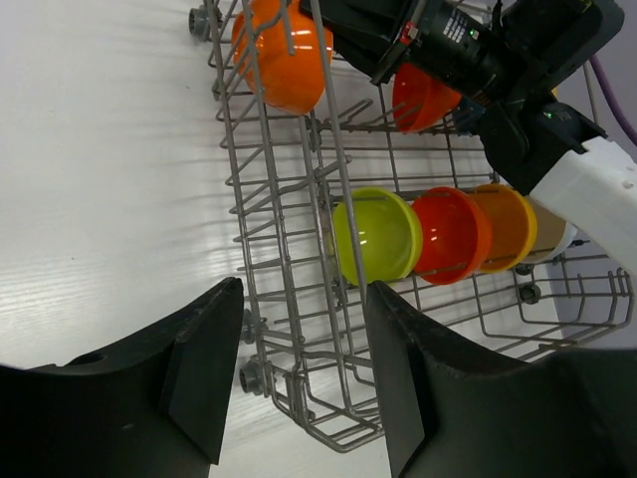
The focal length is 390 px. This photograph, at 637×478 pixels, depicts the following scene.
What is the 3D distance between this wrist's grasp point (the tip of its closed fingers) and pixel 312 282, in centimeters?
29.3

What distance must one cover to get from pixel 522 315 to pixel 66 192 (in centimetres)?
61.0

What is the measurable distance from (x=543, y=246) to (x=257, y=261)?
14.17 inches

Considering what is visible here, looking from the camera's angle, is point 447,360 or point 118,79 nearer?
point 447,360

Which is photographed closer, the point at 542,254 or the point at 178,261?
the point at 178,261

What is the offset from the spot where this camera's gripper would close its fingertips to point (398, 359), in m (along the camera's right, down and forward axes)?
(0.025, 0.012, -0.054)

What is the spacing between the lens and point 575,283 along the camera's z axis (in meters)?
0.590

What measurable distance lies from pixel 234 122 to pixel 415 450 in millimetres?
412

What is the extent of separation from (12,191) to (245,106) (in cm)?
23.7

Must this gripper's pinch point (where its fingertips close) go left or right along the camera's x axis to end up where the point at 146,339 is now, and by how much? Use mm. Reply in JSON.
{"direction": "left", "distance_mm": 34}

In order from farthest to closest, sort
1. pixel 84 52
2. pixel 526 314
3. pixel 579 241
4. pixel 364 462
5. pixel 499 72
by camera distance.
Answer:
pixel 526 314, pixel 579 241, pixel 364 462, pixel 84 52, pixel 499 72

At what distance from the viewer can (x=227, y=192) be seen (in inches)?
16.71

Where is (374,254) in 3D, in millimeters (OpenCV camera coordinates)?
(58, 11, 426)

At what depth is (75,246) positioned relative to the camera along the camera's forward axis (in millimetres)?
349

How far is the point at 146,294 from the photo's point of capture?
0.371 meters

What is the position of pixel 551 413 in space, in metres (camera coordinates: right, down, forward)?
(0.023, 0.017, 0.038)

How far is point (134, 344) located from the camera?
0.085 meters

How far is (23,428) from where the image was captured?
4.5 cm

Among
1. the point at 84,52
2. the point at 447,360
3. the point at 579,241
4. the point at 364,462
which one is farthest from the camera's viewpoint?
the point at 579,241

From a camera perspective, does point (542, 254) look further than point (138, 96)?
Yes

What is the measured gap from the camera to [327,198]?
0.439 m

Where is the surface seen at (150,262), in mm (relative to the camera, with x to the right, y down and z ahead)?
(-166, 17, 377)

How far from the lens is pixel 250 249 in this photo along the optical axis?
0.411 meters

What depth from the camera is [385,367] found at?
0.374ft

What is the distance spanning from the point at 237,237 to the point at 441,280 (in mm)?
231

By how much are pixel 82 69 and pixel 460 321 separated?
53.3cm

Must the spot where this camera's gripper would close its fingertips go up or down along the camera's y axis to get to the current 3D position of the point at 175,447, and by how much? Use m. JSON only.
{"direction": "down", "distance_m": 0.027}
